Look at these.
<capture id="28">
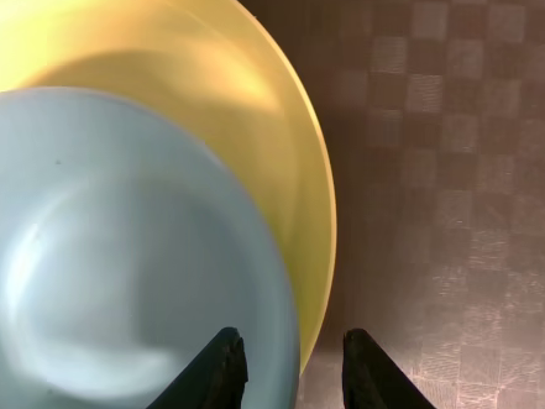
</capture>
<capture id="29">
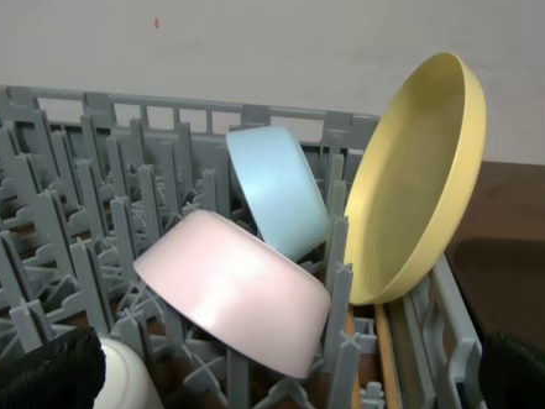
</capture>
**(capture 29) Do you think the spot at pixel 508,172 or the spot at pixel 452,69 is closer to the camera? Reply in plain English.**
The spot at pixel 452,69 is nearer.

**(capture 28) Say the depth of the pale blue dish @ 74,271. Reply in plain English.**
Around 5.1 inches.

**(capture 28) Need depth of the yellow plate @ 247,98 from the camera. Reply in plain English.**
4.8 inches or so.

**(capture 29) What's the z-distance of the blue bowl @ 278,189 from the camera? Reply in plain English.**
10.7 inches from the camera.

